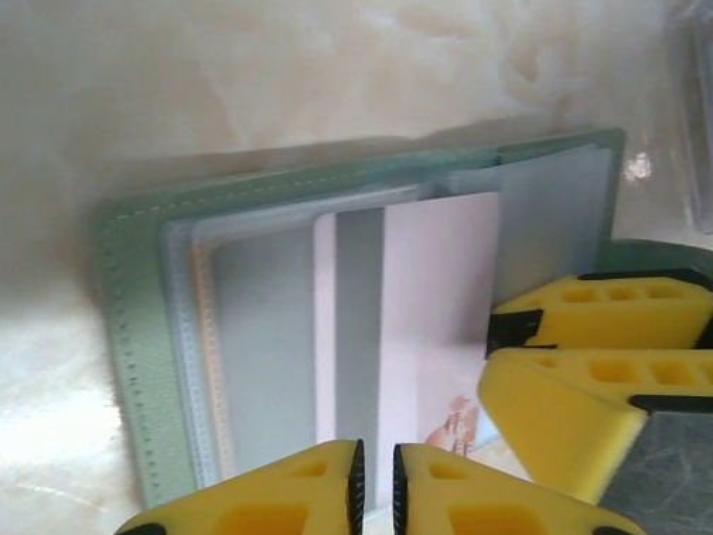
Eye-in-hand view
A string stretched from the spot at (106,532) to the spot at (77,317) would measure 53 mm.
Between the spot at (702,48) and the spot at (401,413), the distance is 160 mm.
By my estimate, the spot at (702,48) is 185 mm from the camera.
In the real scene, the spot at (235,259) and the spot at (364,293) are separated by 33 mm, point to point.
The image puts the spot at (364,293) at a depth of 133 mm.
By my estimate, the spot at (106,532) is 126 mm from the camera.
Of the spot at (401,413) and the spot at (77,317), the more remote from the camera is the spot at (401,413).
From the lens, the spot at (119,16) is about 96 mm away.
